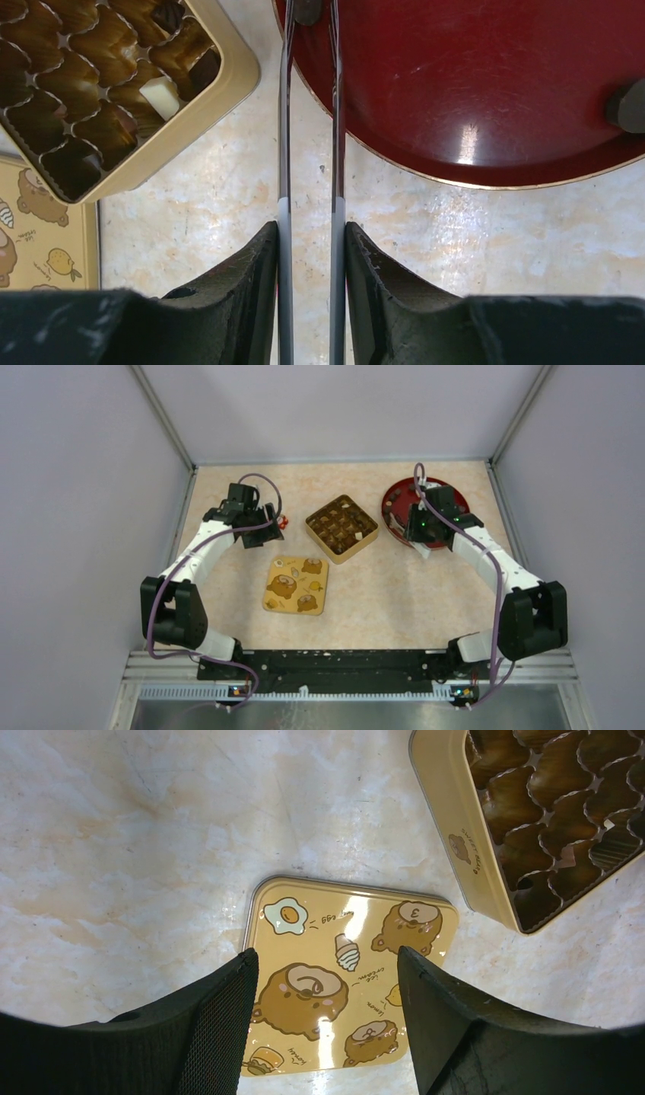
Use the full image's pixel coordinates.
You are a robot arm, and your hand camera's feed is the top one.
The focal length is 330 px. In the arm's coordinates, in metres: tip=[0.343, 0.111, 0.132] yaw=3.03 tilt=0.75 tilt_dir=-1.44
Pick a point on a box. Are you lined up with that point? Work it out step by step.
Box: at (236, 72)
Going straight down, the gripper lands at: (348, 189)
Offset right in the image ≈ -0.071 m
Offset up in the image ≈ 0.084 m
Image right, in the arm's axes = (cos(yaw), sin(yaw)) = (cos(3.03), sin(3.03)) = (-0.994, 0.111)
Image up, in the arm's axes = (-sin(yaw), cos(yaw)) = (-0.111, -0.994)
Move = offset right × image right + offset up × image up = -0.071 × (-0.994, 0.111) + 0.084 × (-0.111, -0.994) = (0.061, -0.091) m
New position = tip + move = (0.343, 0.111) + (0.061, -0.091) = (0.404, 0.020) m
Distance to move = √(0.061² + (-0.091)²) = 0.110 m
Lined up (within 0.02 m)? 0.110 ≥ 0.02, so no
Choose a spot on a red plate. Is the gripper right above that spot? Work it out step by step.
Red plate: at (495, 76)
Going straight down, the gripper lands at: (348, 189)
Offset right in the image ≈ 0.099 m
Offset up in the image ≈ 0.084 m
Image right, in the arm's axes = (cos(yaw), sin(yaw)) = (cos(3.03), sin(3.03)) = (-0.994, 0.111)
Image up, in the arm's axes = (-sin(yaw), cos(yaw)) = (-0.111, -0.994)
Move = offset right × image right + offset up × image up = 0.099 × (-0.994, 0.111) + 0.084 × (-0.111, -0.994) = (-0.108, -0.073) m
New position = tip + move = (0.343, 0.111) + (-0.108, -0.073) = (0.235, 0.038) m
Distance to move = √((-0.108)² + (-0.073)²) = 0.130 m
Lined up (within 0.02 m)? 0.130 ≥ 0.02, so no
